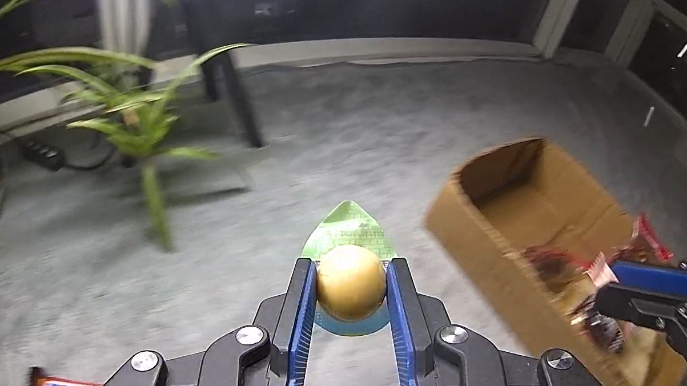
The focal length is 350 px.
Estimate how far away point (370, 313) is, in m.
0.115
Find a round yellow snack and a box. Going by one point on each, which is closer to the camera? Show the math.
Round yellow snack: at (350, 273), depth ≈ 11.3 cm
Box: at (518, 196), depth ≈ 34.2 cm
Depths: 11.3 < 34.2
Closer to the camera: round yellow snack
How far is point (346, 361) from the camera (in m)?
0.200
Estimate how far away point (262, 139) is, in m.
0.326
